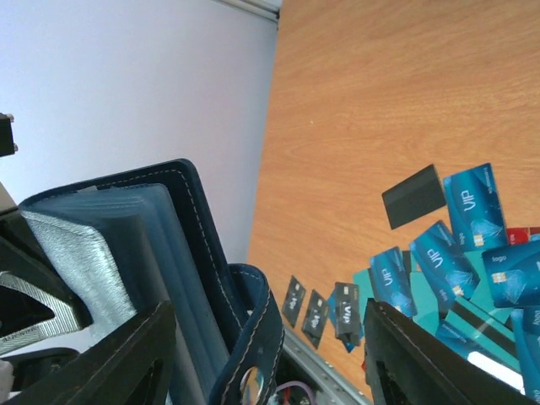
Q1. Which side of the photo, bottom or top, should a crop start from so that the blue chip card near (475, 210) disappears before the black VIP card near (314, 325)?
A1. top

Q2. If the blue chip card near (475, 210) should be pushed toward the black VIP card near (314, 325), do the fingers go on its left or right side in the camera image?
A2. right

Q3. Which horizontal direction in the image must a gripper holding the blue chip card near (475, 210) go to deliver it to the black VIP card near (314, 325), right or left?
A3. left

Q4. Sorting by position in the frame with the lowest in the image listed first, which of the blue chip card near (475, 210) or the black VIP card near (314, 325) comes first?
A4. the black VIP card

